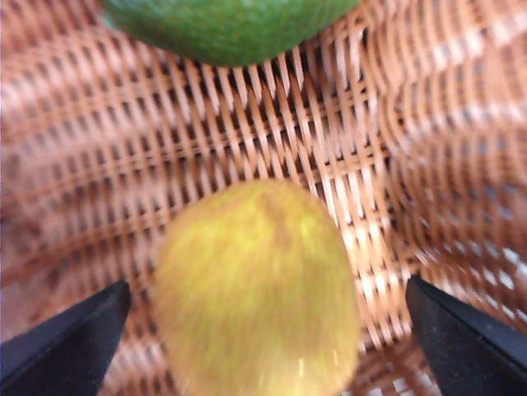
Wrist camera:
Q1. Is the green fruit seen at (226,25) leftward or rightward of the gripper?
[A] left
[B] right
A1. [A]

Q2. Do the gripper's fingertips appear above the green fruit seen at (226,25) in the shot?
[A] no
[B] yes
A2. [A]

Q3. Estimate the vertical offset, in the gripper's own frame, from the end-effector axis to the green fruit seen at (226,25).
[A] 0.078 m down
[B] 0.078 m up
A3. [B]

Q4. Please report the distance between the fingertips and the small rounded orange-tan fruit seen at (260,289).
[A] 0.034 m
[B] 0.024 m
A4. [A]

